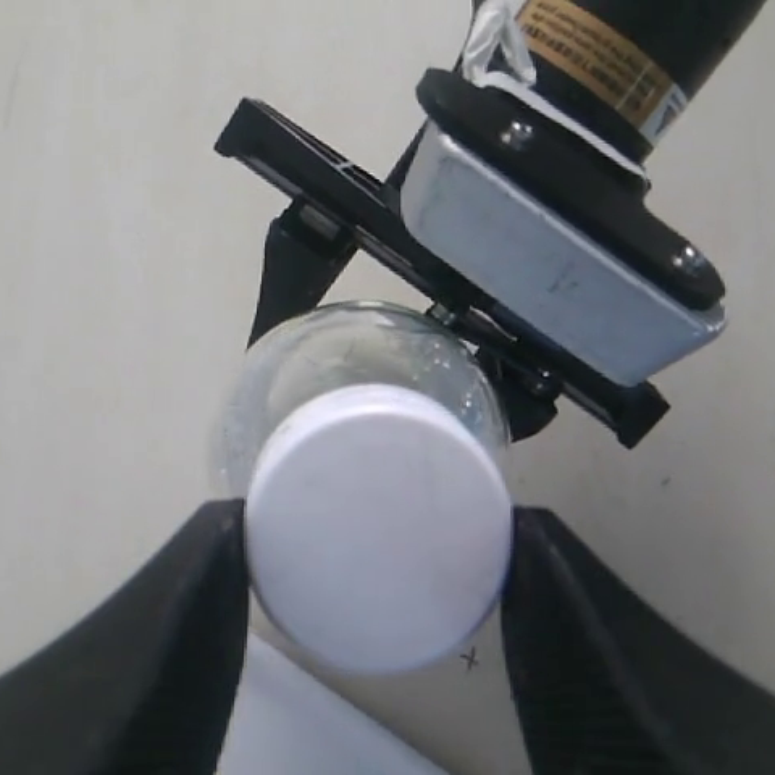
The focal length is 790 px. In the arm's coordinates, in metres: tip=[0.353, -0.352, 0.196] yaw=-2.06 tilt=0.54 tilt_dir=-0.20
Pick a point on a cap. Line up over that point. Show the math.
Cap: at (380, 530)
Where the gripper would land: (466, 506)
Offset right in the picture: about 0.000 m
Offset up in the picture: about 0.006 m, ignoring height (the point only appears below the landing spot because of the viewpoint)
Picture right, in the arm's axes = (cos(yaw), sin(yaw)) = (cos(-2.06), sin(-2.06)) = (-0.470, -0.883)
Picture up, in the arm's axes = (-sin(yaw), cos(yaw)) = (0.883, -0.470)
Move = offset right * picture right + offset up * picture up = 0.000 * (-0.470, -0.883) + 0.006 * (0.883, -0.470) = (0.005, -0.003) m
Target = tip + move = (0.353, -0.352) + (0.005, -0.003) = (0.358, -0.355) m
Distance to move = sqrt(0.005^2 + (-0.003)^2) = 0.006 m
Already lined up (within 0.02 m)? 0.006 < 0.02, so yes
